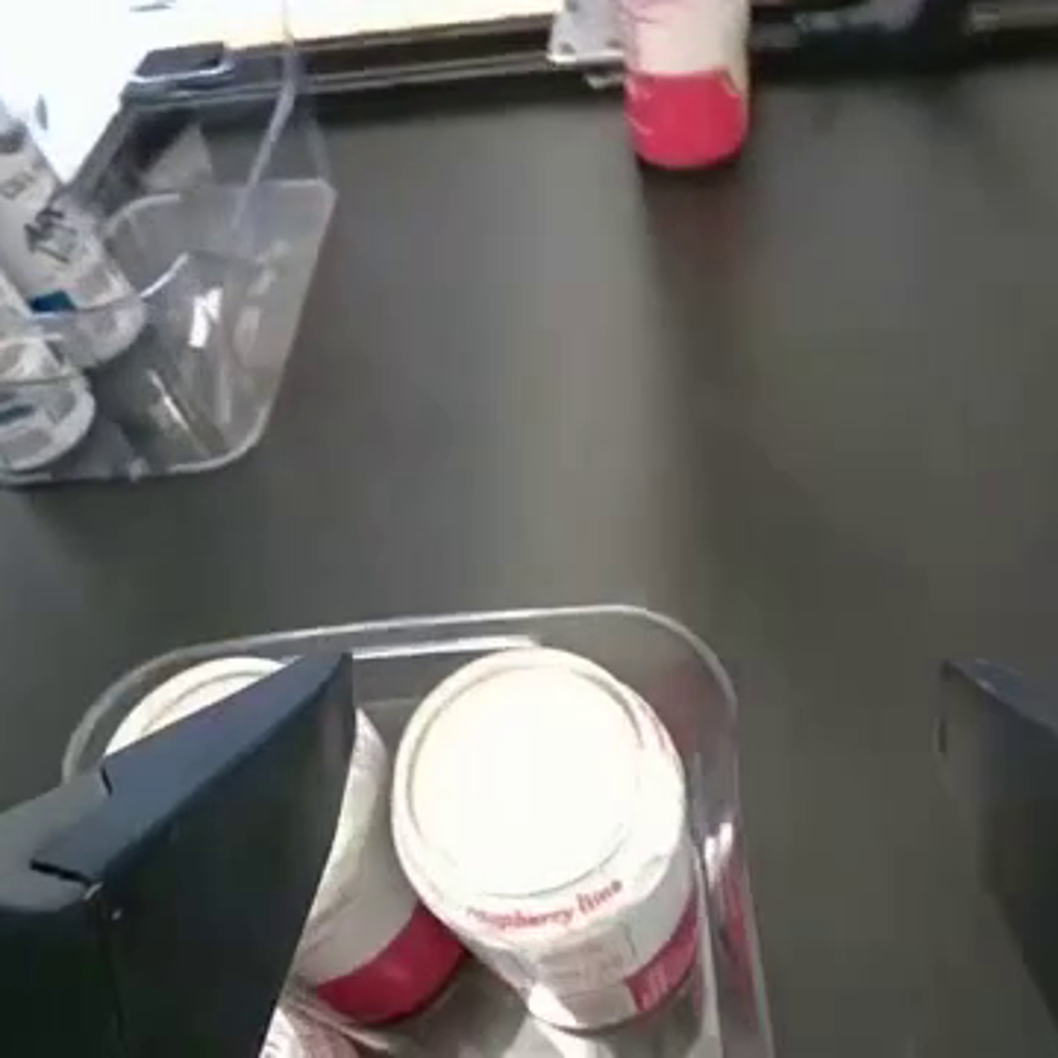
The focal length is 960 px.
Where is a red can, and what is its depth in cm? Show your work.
Location: (692, 69)
Opposite edges: (627, 83), (747, 83)
Size in the image = 747 - 627 = 120 px
Real size ≈ 6.6 cm
Depth = focal length * real size / size in the image = 960 * 6.6 / 120 = 52.8 cm
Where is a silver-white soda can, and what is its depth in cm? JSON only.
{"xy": [380, 956], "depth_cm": 24.0}
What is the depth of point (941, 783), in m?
0.319
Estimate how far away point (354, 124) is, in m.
0.652
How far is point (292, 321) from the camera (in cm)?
52.1
